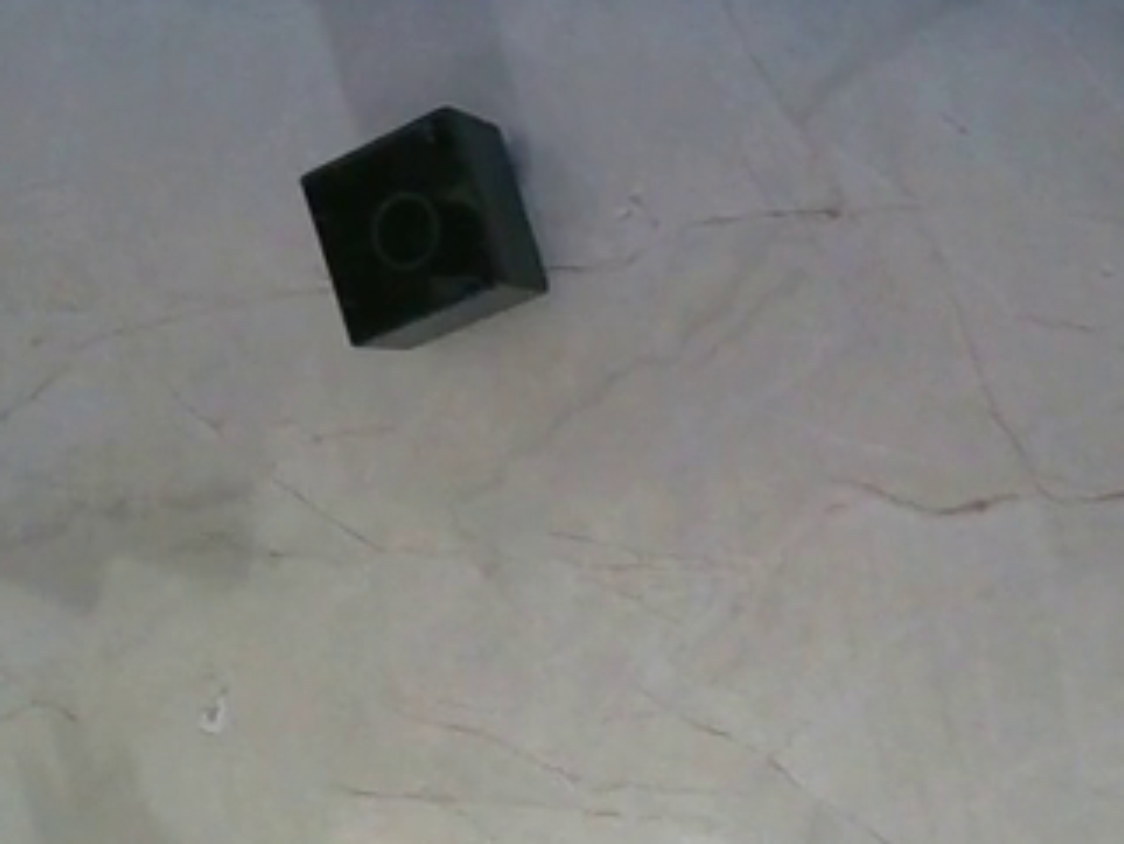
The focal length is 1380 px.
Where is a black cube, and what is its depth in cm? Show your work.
Pixel: (421, 222)
Endpoints: (394, 135), (454, 325)
Size in pixels = sqrt((454 - 394)^2 + (325 - 135)^2) = 199 px
Real size ≈ 3.3 cm
Distance from the camera = focal length * real size / size in pixels = 1380 * 3.3 / 199 = 22.9 cm
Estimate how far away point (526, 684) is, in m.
0.26
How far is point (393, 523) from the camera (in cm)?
26.6
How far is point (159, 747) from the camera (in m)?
0.29
